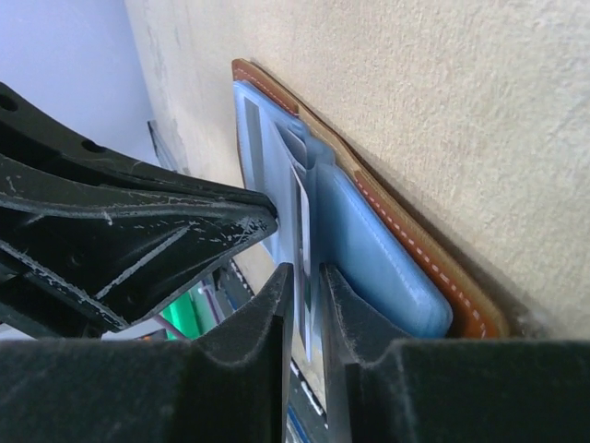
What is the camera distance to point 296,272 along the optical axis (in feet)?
0.52

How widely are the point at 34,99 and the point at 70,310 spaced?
57.1 cm

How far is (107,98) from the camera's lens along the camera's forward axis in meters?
0.65

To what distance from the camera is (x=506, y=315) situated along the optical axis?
0.272 feet

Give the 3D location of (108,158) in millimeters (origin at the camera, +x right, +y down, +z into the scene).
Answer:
(-77, -26, 169)

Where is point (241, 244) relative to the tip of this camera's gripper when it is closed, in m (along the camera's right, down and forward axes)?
(-0.027, -0.008, 0.024)

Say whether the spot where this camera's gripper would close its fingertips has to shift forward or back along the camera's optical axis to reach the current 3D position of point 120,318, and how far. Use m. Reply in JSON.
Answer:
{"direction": "forward", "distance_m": 0.024}

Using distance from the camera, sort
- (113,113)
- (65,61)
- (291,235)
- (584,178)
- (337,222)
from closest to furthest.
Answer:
(584,178) → (337,222) → (291,235) → (65,61) → (113,113)

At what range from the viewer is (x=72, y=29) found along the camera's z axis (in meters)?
0.59

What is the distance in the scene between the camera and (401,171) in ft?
0.34

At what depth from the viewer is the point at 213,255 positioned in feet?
0.58

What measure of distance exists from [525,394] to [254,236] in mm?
146

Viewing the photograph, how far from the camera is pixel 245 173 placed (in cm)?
19.7

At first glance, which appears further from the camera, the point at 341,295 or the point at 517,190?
the point at 341,295

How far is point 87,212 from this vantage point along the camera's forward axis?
145 millimetres

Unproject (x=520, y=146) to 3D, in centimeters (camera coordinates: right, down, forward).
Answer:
(4.0, -1.3, 6.9)

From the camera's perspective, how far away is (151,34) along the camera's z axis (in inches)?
16.70

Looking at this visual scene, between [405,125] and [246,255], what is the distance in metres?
0.23

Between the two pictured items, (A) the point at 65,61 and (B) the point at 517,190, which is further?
(A) the point at 65,61

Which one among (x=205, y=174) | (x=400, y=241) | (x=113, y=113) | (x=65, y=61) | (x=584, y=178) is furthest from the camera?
(x=113, y=113)

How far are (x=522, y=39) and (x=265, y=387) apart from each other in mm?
70

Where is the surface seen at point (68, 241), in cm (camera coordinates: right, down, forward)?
(-8.9, 0.8, 16.0)

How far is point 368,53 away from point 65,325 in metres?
0.16

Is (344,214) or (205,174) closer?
(344,214)

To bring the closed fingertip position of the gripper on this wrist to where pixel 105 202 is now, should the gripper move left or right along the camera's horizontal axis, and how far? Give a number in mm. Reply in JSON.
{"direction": "left", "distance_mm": 74}

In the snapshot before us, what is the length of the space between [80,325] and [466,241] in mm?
159

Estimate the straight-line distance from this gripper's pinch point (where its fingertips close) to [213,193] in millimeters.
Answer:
53
